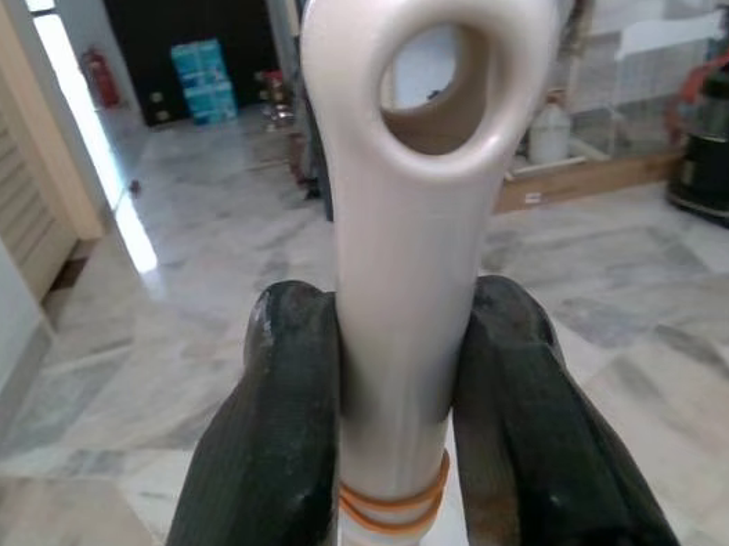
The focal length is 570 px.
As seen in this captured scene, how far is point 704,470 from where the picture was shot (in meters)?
0.953

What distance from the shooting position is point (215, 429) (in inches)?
2.72

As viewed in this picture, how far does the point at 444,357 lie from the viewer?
0.281 feet

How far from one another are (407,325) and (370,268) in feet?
0.034

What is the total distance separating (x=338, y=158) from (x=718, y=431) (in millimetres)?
1177

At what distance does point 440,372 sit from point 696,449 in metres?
1.104

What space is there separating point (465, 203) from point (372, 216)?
0.011 metres

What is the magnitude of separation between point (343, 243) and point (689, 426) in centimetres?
115.8

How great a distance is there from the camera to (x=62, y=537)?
0.996 meters

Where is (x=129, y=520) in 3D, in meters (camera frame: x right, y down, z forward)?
(-0.427, 0.450, 1.009)

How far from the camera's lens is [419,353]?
0.270 ft

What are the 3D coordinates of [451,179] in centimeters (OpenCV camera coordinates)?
(1.0, -1.1, 6.5)

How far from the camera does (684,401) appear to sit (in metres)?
1.082

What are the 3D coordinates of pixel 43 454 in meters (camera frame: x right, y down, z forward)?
(-0.686, 0.387, 1.185)

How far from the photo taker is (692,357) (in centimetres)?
117.8

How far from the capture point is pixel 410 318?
0.078m

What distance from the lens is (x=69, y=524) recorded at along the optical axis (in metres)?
1.018
